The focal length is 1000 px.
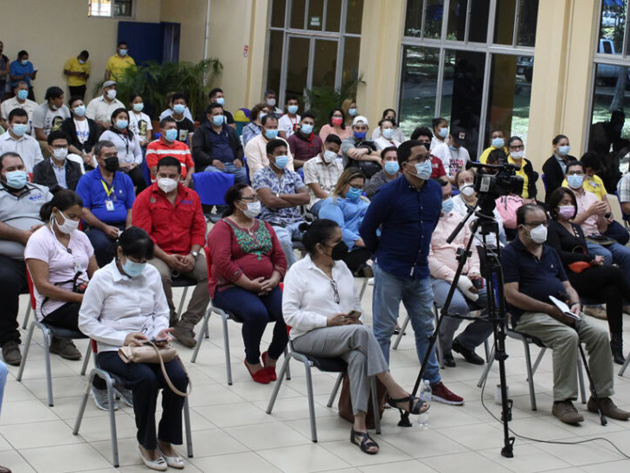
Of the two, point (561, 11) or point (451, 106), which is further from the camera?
point (451, 106)

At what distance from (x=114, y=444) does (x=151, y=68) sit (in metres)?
14.0

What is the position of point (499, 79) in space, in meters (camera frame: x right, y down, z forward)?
(2.81, -2.39, 15.32)

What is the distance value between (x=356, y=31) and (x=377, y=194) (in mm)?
12517

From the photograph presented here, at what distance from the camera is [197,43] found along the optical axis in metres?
19.6

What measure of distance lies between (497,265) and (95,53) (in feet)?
52.1

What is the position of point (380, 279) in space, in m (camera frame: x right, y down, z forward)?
(0.41, 0.27, 6.28)

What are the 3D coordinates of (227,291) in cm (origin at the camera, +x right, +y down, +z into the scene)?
(-60, 38, 688)

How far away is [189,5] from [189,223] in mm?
13181

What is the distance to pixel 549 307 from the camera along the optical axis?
6.61 m

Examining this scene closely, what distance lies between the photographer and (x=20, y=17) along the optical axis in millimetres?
19345

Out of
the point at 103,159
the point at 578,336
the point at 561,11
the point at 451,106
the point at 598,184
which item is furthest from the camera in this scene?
the point at 451,106

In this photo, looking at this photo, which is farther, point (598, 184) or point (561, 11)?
point (561, 11)

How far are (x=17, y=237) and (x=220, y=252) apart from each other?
146 centimetres

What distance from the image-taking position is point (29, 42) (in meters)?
19.5

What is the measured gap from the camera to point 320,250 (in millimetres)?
5991

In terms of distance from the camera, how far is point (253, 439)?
574 centimetres

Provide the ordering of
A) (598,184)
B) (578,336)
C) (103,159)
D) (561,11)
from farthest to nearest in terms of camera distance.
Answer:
(561,11), (598,184), (103,159), (578,336)

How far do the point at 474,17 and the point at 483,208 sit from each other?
1042 cm

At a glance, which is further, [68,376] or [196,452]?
[68,376]

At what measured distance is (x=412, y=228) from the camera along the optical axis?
6.19 metres

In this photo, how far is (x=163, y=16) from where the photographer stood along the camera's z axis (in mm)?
20762

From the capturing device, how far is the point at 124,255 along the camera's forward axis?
5.49m
